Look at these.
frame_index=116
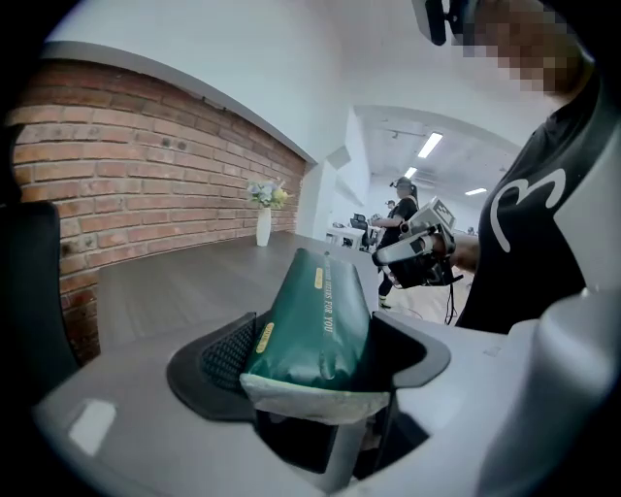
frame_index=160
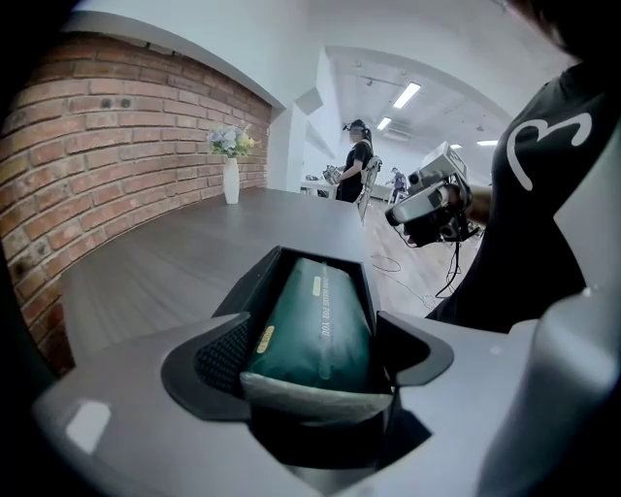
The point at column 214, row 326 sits 0.06 m from the camera.
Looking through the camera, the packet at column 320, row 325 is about 0.09 m away.
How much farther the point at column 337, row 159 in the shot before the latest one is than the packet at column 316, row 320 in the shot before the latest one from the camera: 1.19 m.
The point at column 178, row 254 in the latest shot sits 0.27 m from the camera.
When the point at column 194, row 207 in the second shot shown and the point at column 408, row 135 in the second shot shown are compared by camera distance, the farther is the point at column 408, row 135 in the second shot shown.
